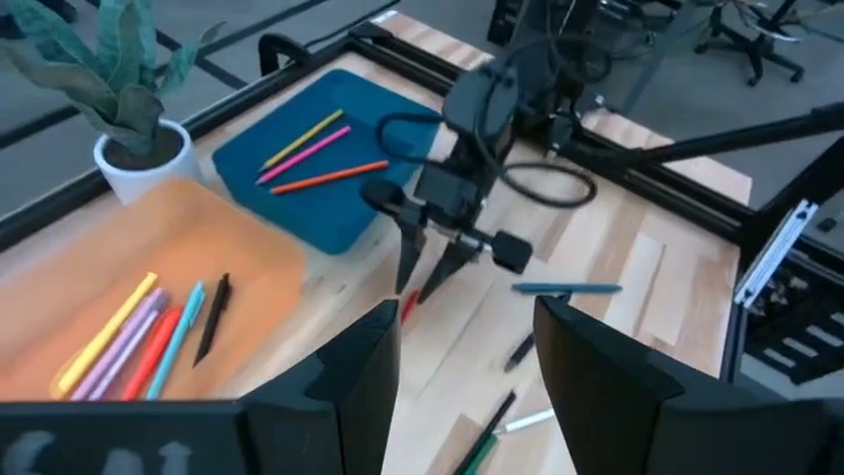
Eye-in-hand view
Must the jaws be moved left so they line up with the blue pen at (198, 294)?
yep
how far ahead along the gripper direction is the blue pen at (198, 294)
Around 30.1 centimetres forward.
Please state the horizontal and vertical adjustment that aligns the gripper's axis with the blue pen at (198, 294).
Go 24.9 centimetres left and 14.8 centimetres down.
